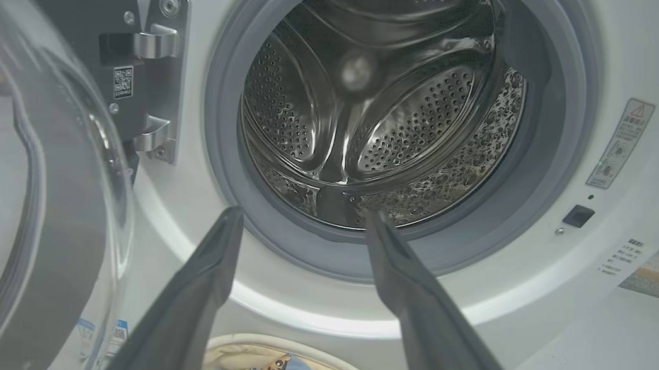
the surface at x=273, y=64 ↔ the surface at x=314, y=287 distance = 40.7 centimetres
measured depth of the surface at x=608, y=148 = 28.1 centimetres
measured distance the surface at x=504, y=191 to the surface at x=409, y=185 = 36.3 centimetres
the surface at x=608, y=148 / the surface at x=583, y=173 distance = 3.0 centimetres
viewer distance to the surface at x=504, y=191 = 33.6 centimetres
